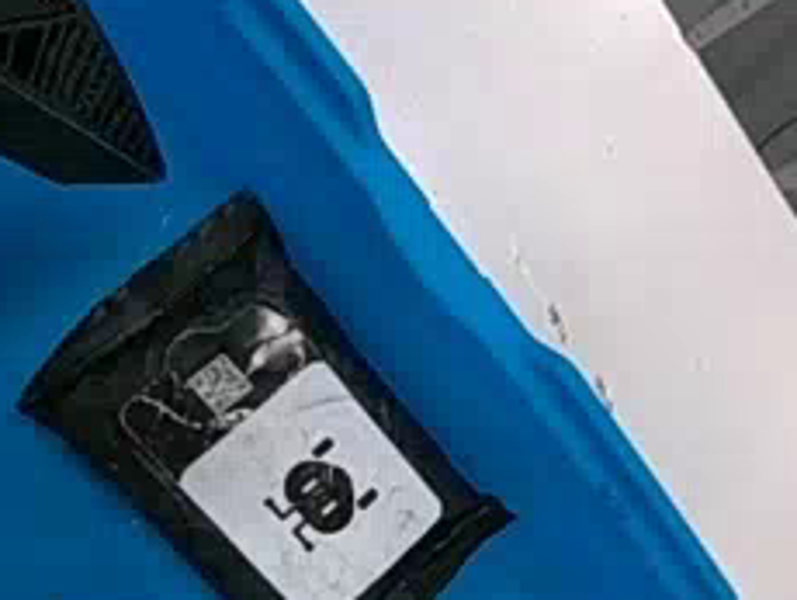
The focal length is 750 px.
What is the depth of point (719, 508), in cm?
33.6
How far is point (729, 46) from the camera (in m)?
1.39
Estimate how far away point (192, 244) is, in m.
0.22
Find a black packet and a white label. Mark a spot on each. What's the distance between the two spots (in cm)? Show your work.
Black packet: at (209, 390), depth ~ 22.1 cm
White label: at (306, 487), depth ~ 23.2 cm
Offset across the image ~ 4.0 cm
Depth offset = 23.2 - 22.1 = 1.1 cm
Straight-line distance = sqrt(offset across the image**2 + depth offset**2) = sqrt(4.0**2 + 1.1**2) = 4.1 cm
